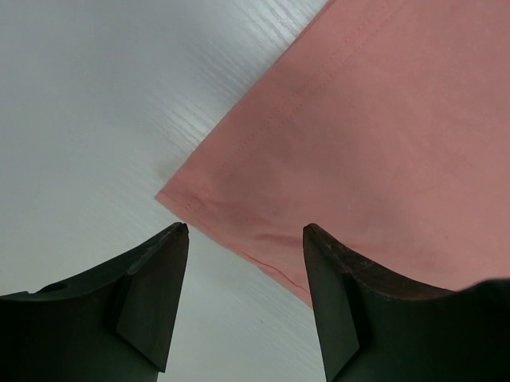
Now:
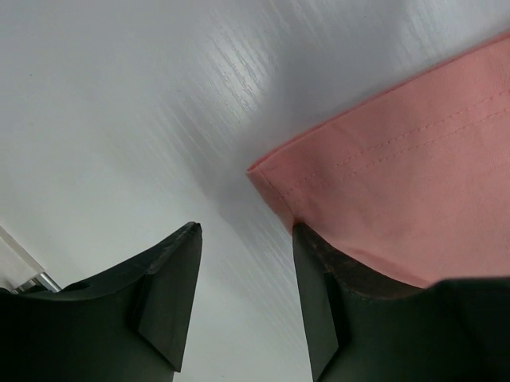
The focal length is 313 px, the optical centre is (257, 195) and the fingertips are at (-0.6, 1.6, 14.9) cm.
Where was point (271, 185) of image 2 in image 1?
[175, 200]
